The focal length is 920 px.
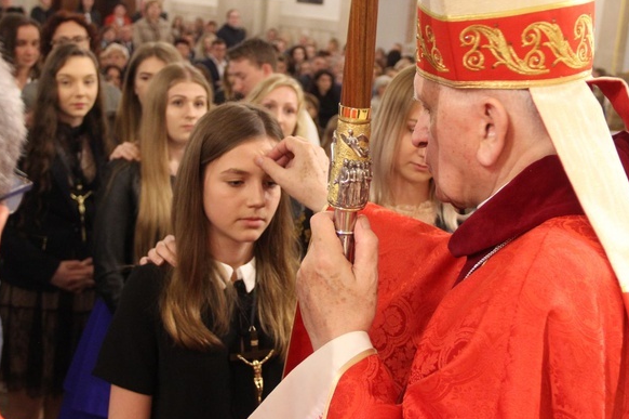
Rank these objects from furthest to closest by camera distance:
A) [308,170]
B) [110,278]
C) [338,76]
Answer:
[338,76]
[110,278]
[308,170]

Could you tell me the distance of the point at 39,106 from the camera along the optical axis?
4.19m

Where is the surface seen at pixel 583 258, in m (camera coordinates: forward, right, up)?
(1.53, 0.45, -0.08)

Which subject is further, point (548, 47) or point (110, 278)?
point (110, 278)

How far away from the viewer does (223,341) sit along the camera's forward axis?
2451 mm

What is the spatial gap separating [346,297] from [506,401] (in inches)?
15.7

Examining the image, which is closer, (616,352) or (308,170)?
(616,352)

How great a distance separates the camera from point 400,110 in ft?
11.3

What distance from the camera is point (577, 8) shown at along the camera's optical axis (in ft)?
5.43

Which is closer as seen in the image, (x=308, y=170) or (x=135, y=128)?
(x=308, y=170)

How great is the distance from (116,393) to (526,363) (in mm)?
1273

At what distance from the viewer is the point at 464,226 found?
5.61 feet

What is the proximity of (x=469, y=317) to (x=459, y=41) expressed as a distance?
0.51 meters

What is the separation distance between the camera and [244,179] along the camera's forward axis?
2.62m

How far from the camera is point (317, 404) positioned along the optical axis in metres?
1.77

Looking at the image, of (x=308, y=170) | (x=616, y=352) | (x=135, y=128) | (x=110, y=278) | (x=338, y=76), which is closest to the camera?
(x=616, y=352)

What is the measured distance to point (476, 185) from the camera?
1715mm

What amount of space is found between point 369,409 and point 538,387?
0.32m

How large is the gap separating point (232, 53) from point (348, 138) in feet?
14.3

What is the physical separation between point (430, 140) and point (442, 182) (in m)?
0.09

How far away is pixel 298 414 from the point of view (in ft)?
5.96

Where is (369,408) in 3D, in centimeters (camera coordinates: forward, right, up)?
(164, 10, -35)

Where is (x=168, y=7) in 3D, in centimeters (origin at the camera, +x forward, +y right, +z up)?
(1990, -315, 435)
